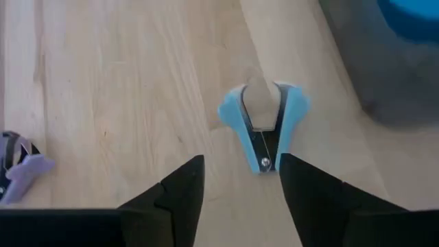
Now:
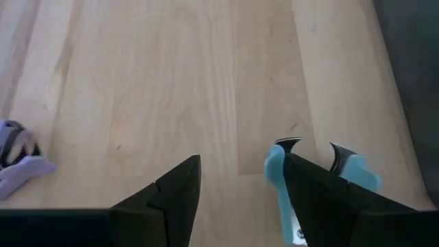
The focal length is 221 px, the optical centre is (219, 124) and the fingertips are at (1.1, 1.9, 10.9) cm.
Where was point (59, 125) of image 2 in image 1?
[49, 127]
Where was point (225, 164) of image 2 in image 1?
[196, 124]
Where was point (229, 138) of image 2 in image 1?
[196, 102]
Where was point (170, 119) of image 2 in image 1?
[143, 99]
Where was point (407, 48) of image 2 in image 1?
out of view
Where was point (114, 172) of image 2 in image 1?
[106, 155]
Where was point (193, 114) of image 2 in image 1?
[162, 90]
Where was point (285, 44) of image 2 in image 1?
[230, 10]
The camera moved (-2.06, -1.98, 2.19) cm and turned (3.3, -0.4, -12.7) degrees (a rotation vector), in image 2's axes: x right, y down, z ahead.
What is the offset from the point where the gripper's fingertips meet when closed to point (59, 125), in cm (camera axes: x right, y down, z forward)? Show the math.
Match in image 1: (49, 127)
Lens distortion: small
Corrected for the turn = (49, 127) rotated by (-3.3, 0.4, 12.7) degrees = (54, 103)
Disparity in y = 103 - 125 = -22 px
Pixels from centre = 103 - 124 = -21 px
Depth = (focal length · move down - pixels from centre · move ahead) / disparity = (221 · (-1.98) - (-21) · 2.19) / (-22) = (-437.58 - (-45.99)) / (-22) = -391.59 / (-22) = 17.8 cm
Right of the camera ≈ -13.1 cm
Down from the camera ≈ 0.1 cm
Offset = (right, down, depth) - fingertips = (-13.1, 0.1, 17.8) - (1.1, 1.9, 10.9) = (-14.2, -1.8, 6.9) cm
Would closing now pinch that exact spot? no
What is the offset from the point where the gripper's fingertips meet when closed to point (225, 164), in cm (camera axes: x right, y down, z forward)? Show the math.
Match in image 1: (196, 124)
Lens distortion: small
Corrected for the turn = (196, 124) rotated by (-3.3, 0.4, 12.7) degrees = (197, 132)
Disparity in y = 132 - 164 = -32 px
Pixels from centre = 132 - 124 = 8 px
Depth = (focal length · move down - pixels from centre · move ahead) / disparity = (221 · (-1.98) - 8 · 2.19) / (-32) = (-437.58 - 17.52) / (-32) = -455.1 / (-32) = 14.2 cm
Right of the camera = (x - centre x) · depth / focal length = (225 - 219) · 14.2 / 221 = 0.4 cm
Down from the camera = (y - centre y) · depth / focal length = (164 - 124) · 14.2 / 221 = 2.6 cm
Offset = (right, down, depth) - fingertips = (0.4, 2.6, 14.2) - (1.1, 1.9, 10.9) = (-0.7, 0.7, 3.3) cm
Would closing now pinch that exact spot? no
